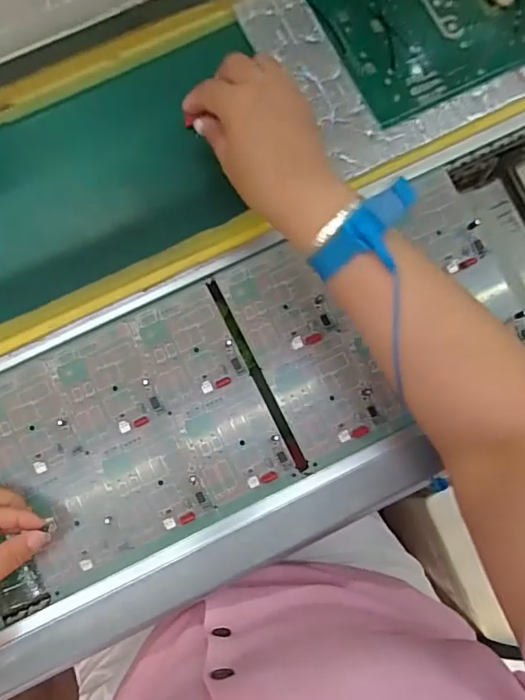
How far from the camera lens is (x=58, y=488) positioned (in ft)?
1.19

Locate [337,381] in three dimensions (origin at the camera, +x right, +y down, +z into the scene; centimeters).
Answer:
(5.9, 2.9, 42.3)

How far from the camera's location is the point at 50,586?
34.5cm

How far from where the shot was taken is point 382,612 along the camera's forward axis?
403 millimetres

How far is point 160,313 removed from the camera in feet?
1.34

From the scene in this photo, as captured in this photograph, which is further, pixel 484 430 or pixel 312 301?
pixel 312 301

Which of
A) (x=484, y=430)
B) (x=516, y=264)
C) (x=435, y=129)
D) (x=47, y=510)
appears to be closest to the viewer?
(x=484, y=430)

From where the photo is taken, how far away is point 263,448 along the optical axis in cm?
39.7

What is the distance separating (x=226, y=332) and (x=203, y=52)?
0.786 ft

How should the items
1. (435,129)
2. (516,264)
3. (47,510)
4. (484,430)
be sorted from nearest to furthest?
(484,430) → (47,510) → (435,129) → (516,264)

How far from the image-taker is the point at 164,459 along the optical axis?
382 millimetres

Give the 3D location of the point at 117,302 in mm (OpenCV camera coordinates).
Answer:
(-119, -36, 403)

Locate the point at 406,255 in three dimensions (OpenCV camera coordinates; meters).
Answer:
(0.089, -0.056, 0.352)

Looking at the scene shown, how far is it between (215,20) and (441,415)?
1.220ft

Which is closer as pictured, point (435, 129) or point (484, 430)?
point (484, 430)

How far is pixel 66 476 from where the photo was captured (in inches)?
14.37

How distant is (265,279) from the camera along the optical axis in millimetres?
430

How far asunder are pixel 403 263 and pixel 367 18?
25.2 centimetres

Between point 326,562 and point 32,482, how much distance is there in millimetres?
307

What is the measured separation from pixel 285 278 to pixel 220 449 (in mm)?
151

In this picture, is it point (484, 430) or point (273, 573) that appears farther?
point (273, 573)

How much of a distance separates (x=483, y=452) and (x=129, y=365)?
0.26 m

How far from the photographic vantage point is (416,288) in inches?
13.71
